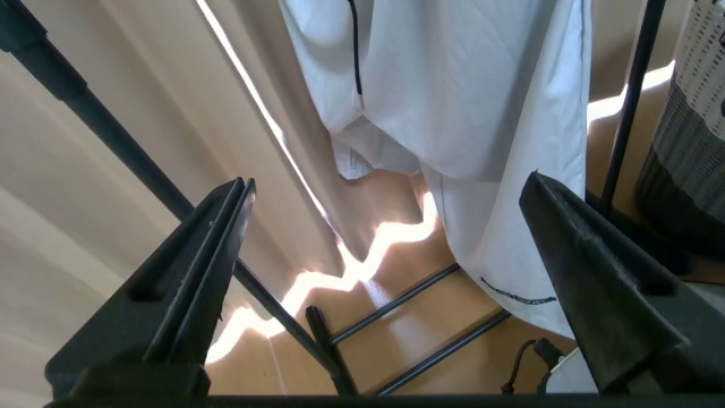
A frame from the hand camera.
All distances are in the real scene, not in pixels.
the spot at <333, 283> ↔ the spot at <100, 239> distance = 51 centimeters
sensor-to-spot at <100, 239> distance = 62 centimeters
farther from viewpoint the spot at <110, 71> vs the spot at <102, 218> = the spot at <102, 218>
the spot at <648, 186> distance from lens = 79 centimeters
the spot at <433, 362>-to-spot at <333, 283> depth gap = 18 centimeters
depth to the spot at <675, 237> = 76 centimeters
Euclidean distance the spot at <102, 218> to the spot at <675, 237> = 110 centimeters
